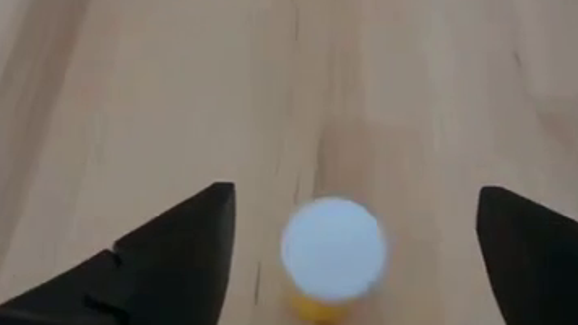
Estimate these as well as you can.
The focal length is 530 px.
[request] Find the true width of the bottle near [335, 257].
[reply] about 2.6 centimetres
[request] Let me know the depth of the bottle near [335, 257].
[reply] about 13.0 centimetres
